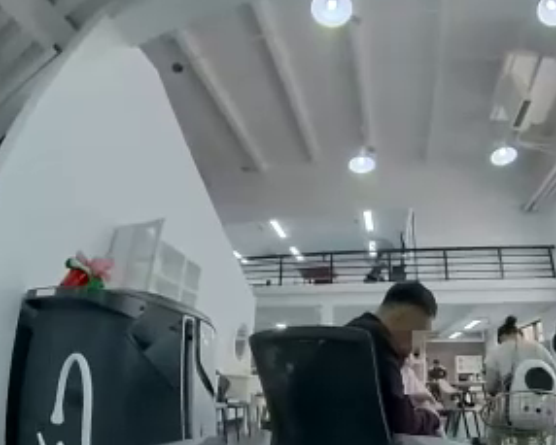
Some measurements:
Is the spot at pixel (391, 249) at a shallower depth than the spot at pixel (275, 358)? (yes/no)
no
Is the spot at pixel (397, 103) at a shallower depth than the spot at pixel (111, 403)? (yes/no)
no
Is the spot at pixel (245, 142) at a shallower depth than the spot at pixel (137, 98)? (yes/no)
no
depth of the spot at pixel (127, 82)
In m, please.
2.70 m
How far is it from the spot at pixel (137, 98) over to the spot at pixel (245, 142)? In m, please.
4.59 m
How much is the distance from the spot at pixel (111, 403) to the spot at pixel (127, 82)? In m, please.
2.88 m
